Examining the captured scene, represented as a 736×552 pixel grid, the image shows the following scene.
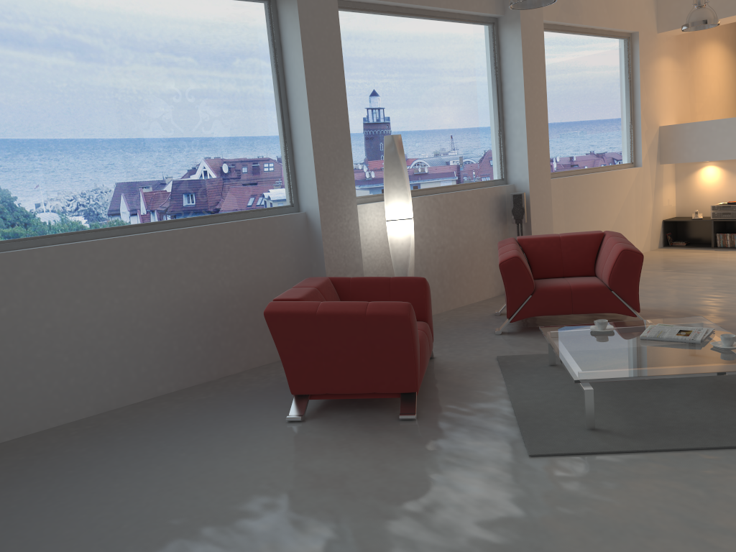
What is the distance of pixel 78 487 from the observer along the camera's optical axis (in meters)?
3.34

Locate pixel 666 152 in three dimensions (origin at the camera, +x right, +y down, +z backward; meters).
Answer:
(4.24, -1.75, -9.05)

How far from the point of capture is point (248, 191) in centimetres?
521

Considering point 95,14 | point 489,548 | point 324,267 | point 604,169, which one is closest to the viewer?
point 489,548

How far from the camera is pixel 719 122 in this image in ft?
27.7

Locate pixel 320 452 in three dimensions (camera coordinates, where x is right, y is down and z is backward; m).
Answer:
(-0.26, 0.97, -3.49)

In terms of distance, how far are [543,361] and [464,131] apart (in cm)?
303

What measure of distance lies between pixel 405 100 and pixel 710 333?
139 inches

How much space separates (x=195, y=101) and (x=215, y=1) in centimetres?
80

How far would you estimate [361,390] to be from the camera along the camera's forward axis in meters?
3.95

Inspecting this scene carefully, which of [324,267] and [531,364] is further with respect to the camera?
[324,267]

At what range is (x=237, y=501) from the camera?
9.97 feet

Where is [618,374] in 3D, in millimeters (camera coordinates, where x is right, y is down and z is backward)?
(1340, 529, -3409)

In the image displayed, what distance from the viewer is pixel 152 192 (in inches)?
186

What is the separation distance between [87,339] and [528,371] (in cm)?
306

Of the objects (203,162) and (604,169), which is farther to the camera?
(604,169)

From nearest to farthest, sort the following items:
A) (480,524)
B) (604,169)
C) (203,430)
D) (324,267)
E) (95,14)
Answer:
(480,524), (203,430), (95,14), (324,267), (604,169)

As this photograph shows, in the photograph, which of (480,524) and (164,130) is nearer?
(480,524)

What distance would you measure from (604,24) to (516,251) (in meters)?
4.26

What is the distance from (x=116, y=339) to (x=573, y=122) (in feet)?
19.8

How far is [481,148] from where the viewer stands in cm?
694

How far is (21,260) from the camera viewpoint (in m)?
4.09

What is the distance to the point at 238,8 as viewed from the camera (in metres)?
5.05
